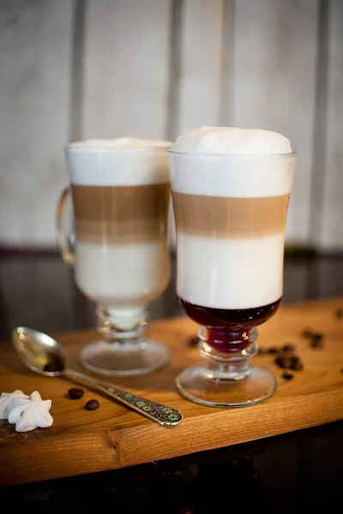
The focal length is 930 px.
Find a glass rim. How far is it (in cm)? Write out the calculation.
Position in the image: (233, 155)
Endpoints: (166, 152), (297, 155)
Span in pixels = √((297 − 166)² + (155 − 152)²) = 131 px
Actual span ≈ 7.2 cm
Distance = focal length × actual span ÷ span in pixels = 930 × 7.2 ÷ 131 = 51.1 cm
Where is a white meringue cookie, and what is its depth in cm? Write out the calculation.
Position in the image: (32, 415)
Endpoints: (9, 421), (49, 412)
Span in pixels = √((49 − 9)² + (421 − 412)²) = 41 px
Actual span ≈ 2.3 cm
Distance = focal length × actual span ÷ span in pixels = 930 × 2.3 ÷ 41 = 52.2 cm
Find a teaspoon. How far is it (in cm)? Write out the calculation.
Position in the image: (57, 366)
Endpoints: (12, 337), (180, 422)
Span in pixels = √((180 − 12)² + (422 − 337)²) = 188 px
Actual span ≈ 12.4 cm
Distance = focal length × actual span ÷ span in pixels = 930 × 12.4 ÷ 188 = 61.3 cm
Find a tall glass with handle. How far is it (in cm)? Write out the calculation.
Position in the image: (229, 253)
Endpoints: (226, 404), (231, 129)
Span in pixels = √((231 − 226)² + (404 − 129)²) = 275 px
Actual span ≈ 16.1 cm
Distance = focal length × actual span ÷ span in pixels = 930 × 16.1 ÷ 275 = 54.4 cm
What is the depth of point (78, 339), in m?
0.677
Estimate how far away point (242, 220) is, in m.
0.532
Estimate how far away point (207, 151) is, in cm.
52.0
